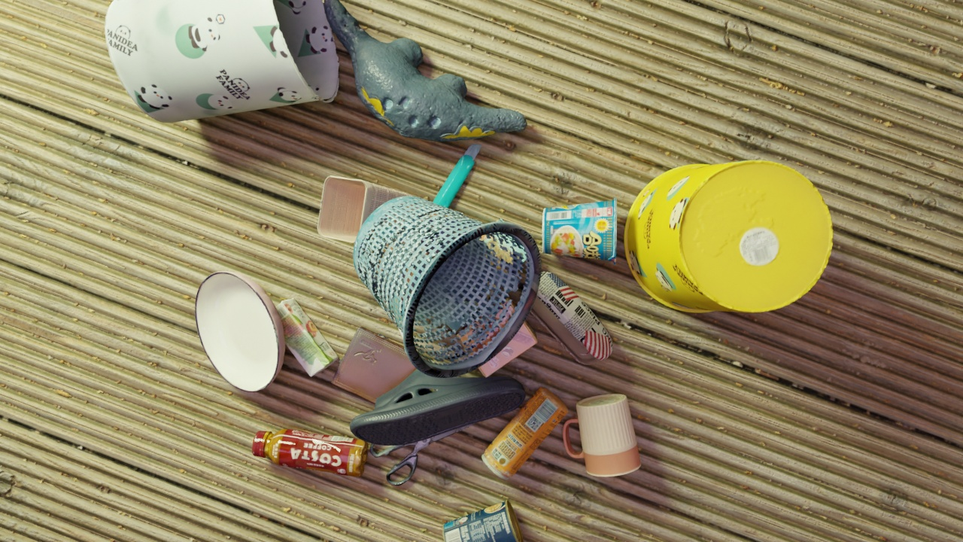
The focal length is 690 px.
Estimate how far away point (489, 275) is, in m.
1.037
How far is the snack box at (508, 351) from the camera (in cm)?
104.5
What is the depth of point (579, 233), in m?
0.987
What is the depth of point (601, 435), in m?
1.018
